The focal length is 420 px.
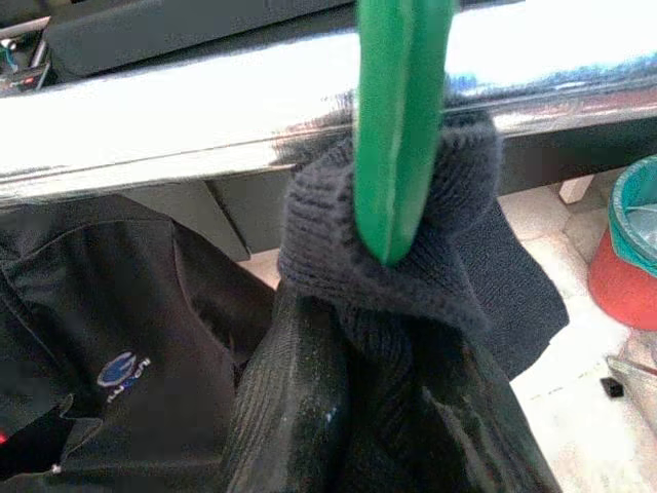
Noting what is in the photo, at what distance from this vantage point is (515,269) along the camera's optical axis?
118mm

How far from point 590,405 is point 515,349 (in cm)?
82.9

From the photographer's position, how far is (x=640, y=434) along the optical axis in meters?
0.743

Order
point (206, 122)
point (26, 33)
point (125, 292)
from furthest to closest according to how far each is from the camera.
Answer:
1. point (26, 33)
2. point (125, 292)
3. point (206, 122)

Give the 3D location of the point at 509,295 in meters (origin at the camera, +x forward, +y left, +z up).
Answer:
(0.117, -0.050, -0.013)

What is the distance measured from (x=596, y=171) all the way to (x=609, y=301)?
0.942 ft

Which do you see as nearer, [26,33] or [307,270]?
[307,270]

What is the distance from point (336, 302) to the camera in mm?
65

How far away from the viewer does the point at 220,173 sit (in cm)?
8.8

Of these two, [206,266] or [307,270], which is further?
[206,266]

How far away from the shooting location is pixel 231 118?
3.26 inches

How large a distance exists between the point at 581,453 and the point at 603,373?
0.524 ft

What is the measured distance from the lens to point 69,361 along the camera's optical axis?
0.953 ft

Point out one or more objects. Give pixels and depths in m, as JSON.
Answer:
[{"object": "dark knitted sweater", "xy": [411, 339], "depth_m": 0.066}]

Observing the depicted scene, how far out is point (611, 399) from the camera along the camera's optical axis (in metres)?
0.780

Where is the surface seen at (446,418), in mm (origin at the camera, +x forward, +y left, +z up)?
(58, -16, -24)

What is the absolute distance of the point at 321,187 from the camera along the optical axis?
6.4 centimetres

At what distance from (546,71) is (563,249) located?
1001mm
